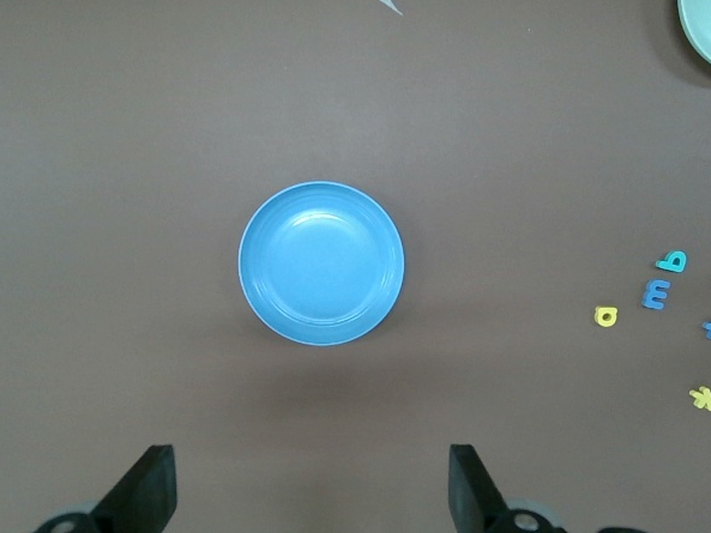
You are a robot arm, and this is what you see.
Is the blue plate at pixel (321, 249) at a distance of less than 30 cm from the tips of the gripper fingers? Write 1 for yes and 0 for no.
0
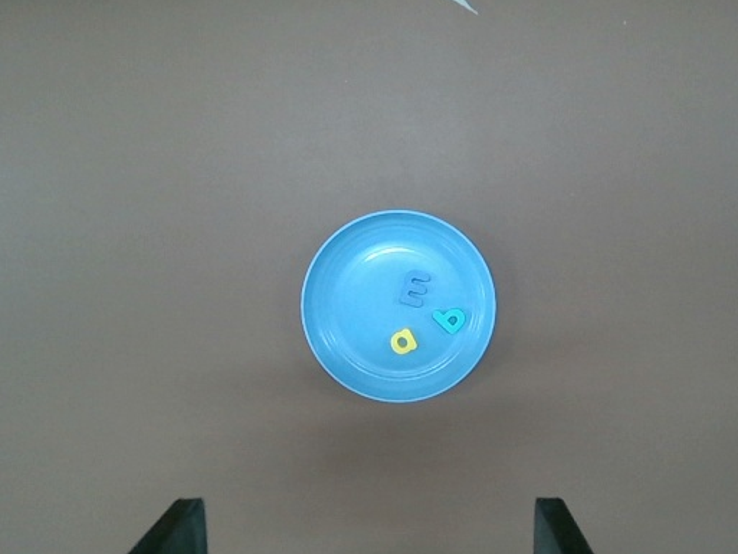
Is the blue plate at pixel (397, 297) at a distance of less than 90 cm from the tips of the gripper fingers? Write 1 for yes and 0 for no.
1
